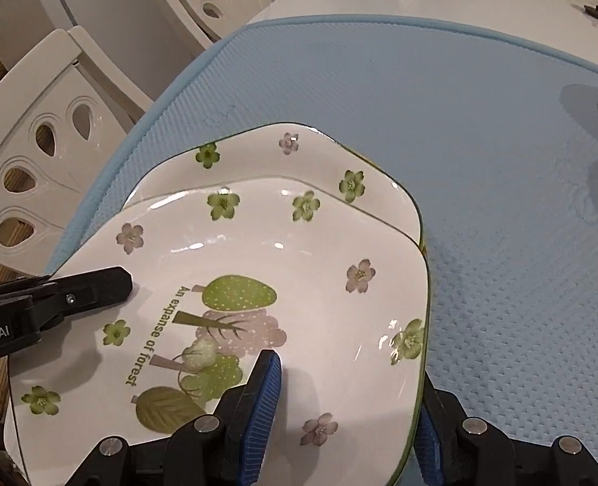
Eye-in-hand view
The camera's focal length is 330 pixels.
The distance between the lens and the point at (495,366) is 0.144 meters.
The direct distance between the point at (283,418) and the point at (165,239) works out to 0.118 meters.
The point at (311,118) appears at a camera distance of 0.261 meters.
